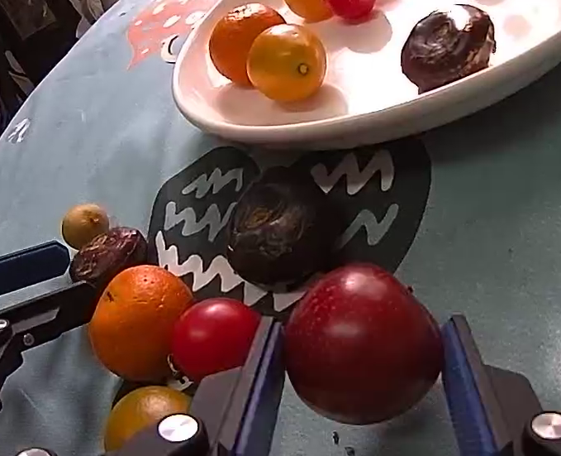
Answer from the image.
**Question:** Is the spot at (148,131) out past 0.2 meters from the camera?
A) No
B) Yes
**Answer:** B)

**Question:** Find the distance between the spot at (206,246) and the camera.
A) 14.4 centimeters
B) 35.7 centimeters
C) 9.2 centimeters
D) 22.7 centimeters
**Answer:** D)

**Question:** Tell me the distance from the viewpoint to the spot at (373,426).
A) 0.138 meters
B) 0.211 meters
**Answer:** A)

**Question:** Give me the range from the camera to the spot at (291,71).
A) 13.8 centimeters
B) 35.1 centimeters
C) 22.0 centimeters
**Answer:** C)

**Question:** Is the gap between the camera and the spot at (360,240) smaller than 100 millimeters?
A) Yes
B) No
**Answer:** B)

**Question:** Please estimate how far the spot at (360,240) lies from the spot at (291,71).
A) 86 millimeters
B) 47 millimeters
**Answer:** A)

